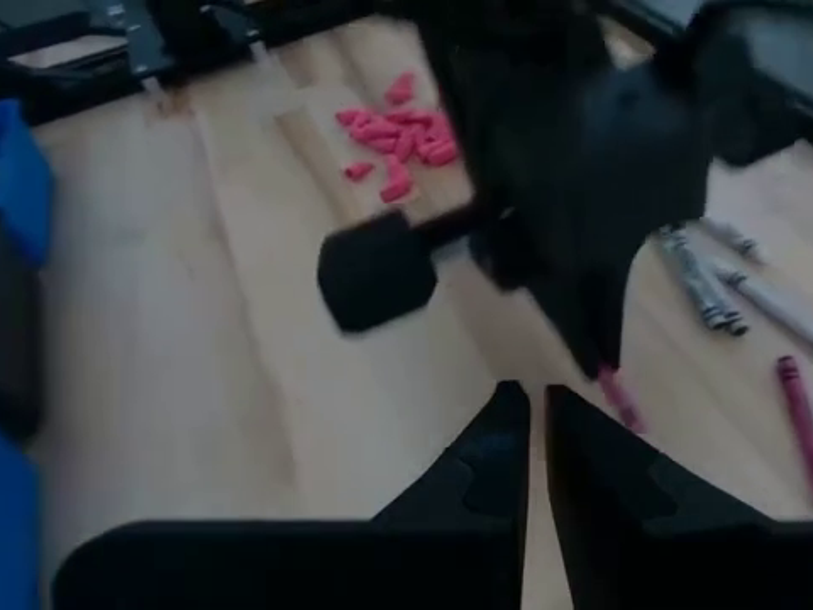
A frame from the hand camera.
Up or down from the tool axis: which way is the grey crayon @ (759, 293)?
down
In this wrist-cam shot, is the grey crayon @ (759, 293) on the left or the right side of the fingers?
right
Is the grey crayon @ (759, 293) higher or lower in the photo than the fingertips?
higher
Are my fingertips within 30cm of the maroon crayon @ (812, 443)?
yes
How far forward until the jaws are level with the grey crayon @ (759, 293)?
0.185m
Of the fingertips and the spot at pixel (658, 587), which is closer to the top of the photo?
the fingertips
